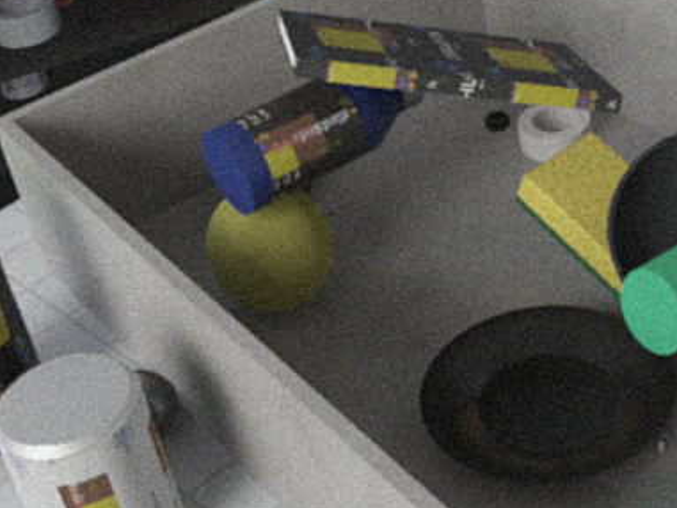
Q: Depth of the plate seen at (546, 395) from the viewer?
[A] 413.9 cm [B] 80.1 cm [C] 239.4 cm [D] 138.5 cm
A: B
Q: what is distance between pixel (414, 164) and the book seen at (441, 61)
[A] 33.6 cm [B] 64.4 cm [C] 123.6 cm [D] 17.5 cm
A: D
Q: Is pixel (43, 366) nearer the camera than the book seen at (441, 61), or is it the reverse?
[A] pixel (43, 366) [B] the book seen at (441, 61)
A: A
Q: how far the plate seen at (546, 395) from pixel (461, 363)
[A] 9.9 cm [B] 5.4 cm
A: B
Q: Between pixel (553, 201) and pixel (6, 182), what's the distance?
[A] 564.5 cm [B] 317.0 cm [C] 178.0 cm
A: C
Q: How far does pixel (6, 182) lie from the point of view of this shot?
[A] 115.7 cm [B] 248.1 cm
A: B
